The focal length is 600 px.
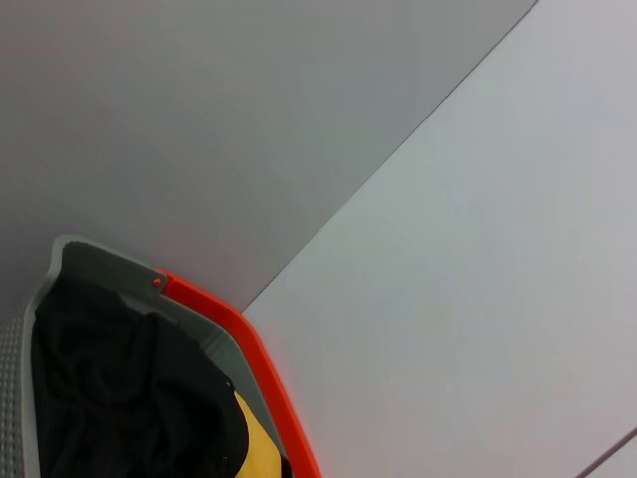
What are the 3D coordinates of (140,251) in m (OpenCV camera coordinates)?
(-0.207, 0.012, 0.679)

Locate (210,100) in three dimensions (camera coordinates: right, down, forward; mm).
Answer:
(-115, -141, 604)

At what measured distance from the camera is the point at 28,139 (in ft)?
1.869

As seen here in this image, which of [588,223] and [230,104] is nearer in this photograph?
[588,223]

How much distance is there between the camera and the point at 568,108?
57.6 centimetres

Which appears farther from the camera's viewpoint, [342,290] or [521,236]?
[342,290]

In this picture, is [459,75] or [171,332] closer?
[171,332]

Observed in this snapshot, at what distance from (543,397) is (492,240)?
0.514 feet

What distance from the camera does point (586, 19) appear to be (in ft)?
1.988

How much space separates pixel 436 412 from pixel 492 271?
0.137 meters

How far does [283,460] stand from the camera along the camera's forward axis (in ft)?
1.902

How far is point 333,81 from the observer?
0.637 m

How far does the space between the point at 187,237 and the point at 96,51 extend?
225 millimetres

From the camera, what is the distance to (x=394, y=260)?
0.645 meters

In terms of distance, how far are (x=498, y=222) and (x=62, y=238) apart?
418 millimetres

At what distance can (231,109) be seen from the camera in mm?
617

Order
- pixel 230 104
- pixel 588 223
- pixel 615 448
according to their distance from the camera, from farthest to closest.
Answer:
pixel 230 104, pixel 588 223, pixel 615 448

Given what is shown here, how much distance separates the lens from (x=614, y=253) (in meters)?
0.485

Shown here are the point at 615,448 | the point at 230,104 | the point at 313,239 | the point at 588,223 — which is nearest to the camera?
the point at 615,448

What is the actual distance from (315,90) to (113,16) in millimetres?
205

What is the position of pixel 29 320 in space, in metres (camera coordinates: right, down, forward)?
(-0.250, 0.067, 0.514)

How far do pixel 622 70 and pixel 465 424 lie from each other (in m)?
0.348

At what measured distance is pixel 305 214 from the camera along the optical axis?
73.0cm
